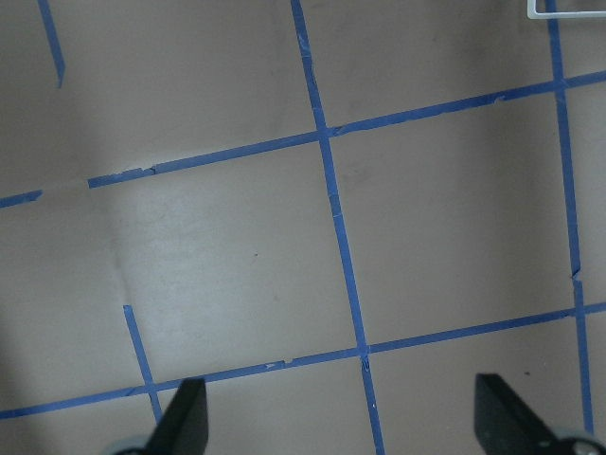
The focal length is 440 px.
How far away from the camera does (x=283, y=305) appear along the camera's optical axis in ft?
1.58

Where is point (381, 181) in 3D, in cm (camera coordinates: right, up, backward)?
(7.8, 4.7, -45.2)

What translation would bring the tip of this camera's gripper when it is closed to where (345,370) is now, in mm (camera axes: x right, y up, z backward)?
(33, -102, -334)

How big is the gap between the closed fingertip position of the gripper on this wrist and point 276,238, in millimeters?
312

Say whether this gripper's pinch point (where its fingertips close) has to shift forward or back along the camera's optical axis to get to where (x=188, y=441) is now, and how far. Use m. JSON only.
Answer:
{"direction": "back", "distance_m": 0.036}

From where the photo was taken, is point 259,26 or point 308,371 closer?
point 259,26

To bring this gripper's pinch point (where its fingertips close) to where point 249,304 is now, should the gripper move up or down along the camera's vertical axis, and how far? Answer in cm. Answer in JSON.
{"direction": "down", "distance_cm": 2.7}

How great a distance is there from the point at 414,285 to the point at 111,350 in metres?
0.34

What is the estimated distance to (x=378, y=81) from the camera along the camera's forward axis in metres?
0.43

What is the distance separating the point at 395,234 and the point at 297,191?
11.2 cm

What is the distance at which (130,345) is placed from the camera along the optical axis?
0.49 meters

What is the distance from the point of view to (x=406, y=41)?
42.4cm

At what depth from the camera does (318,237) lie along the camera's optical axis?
465 millimetres

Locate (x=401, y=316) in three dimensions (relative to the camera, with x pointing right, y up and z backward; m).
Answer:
(0.105, -0.097, -0.481)

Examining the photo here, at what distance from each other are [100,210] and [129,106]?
0.11 meters

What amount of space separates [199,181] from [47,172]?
15.8cm

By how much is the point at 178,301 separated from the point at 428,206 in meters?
0.29

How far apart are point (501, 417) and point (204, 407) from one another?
0.297 feet

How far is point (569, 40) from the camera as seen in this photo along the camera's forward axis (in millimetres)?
421

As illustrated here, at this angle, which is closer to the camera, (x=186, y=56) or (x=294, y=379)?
(x=186, y=56)

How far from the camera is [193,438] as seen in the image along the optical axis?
130 millimetres

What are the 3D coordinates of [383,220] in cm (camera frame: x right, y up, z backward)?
(8.2, 0.7, -46.0)

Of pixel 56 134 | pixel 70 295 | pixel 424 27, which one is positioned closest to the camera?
pixel 424 27

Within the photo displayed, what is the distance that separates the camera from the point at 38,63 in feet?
1.43

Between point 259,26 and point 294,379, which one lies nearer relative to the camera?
point 259,26

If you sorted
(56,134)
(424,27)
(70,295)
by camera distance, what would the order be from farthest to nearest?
(70,295)
(56,134)
(424,27)

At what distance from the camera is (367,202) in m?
0.46
